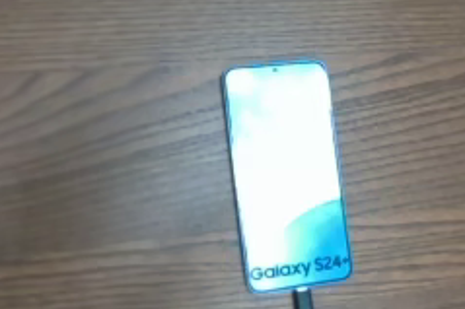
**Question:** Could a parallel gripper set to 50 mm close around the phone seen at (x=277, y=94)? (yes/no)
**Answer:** No

